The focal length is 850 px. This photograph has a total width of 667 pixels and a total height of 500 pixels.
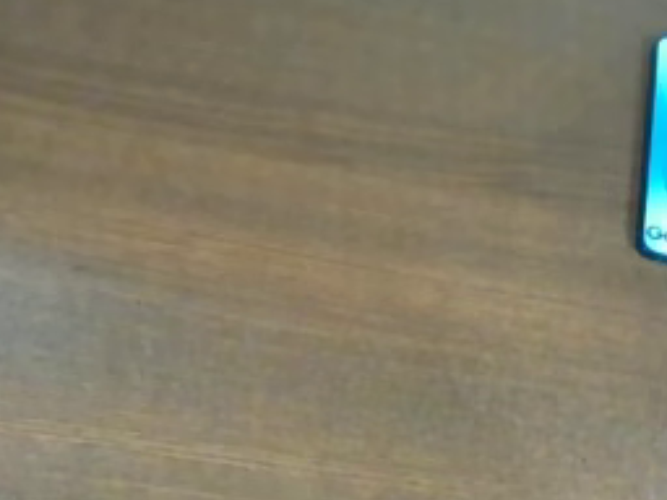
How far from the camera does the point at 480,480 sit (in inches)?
15.48

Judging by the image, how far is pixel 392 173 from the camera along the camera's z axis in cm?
46.4

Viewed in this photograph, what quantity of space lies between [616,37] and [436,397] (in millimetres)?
267

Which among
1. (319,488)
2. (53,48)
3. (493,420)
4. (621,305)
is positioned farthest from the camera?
(53,48)

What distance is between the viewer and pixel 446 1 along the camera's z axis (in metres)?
0.526

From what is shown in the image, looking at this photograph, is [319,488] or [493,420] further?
[493,420]

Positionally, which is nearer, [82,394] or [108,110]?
[82,394]

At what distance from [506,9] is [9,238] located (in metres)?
0.325

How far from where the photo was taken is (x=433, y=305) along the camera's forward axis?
0.431 m

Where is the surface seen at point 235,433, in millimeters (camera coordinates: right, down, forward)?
(-45, 85, 389)

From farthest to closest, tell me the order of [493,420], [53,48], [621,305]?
[53,48]
[621,305]
[493,420]

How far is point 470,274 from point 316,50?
0.530 feet

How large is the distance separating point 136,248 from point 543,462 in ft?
0.734

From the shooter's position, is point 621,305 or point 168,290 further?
point 621,305

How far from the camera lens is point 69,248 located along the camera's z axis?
16.52 inches

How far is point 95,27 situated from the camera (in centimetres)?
48.4

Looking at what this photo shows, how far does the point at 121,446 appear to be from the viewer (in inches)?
14.91

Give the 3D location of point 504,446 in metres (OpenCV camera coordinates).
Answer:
(0.081, 0.093, 0.402)

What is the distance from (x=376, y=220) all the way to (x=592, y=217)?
120 millimetres

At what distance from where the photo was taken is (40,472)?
36.9 cm

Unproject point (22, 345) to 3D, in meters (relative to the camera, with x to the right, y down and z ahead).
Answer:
(-0.147, 0.045, 0.394)

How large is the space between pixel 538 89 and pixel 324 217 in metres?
0.158

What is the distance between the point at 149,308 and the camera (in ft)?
1.347
